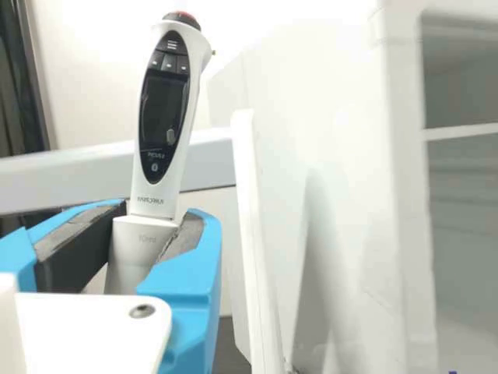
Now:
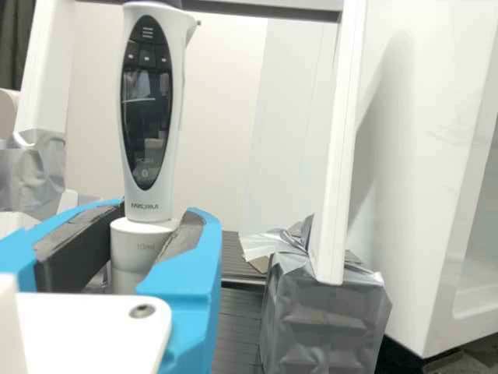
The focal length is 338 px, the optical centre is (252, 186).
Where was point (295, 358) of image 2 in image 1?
out of view
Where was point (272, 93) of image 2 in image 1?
[230, 198]
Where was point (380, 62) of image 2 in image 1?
[305, 193]
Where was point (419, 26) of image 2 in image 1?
[326, 164]
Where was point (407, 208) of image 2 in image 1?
[365, 364]
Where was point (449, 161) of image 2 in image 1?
[388, 323]
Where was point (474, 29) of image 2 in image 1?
[373, 180]
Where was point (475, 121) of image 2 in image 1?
[400, 284]
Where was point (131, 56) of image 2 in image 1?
moved
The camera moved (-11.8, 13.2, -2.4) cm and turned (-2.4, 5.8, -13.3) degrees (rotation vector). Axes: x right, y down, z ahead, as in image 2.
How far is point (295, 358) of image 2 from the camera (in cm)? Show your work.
Match in image 1: out of view, so can't triangulate
Estimated depth: about 29.5 cm
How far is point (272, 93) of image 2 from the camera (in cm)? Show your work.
Match in image 1: (230, 198)
Lens distortion: small
With the camera's turn undone = (230, 198) rotated by (2.4, -5.8, 13.3) degrees = (195, 175)
Parallax in y = 175 - 93 = 82 px
Pixels from centre = 175 - 186 = -11 px
Depth = (focal length * move down - pixels from centre * move ahead) / parallax = (338 * 13.2 - (-11) * (-2.4)) / 82 = (4461.6 - 26.4) / 82 = 4435.2 / 82 = 54.1 cm
